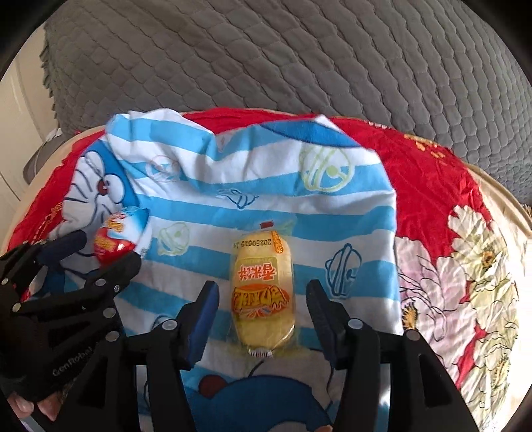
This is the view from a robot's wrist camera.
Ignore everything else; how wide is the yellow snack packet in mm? 36 mm
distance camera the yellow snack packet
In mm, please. 120 mm
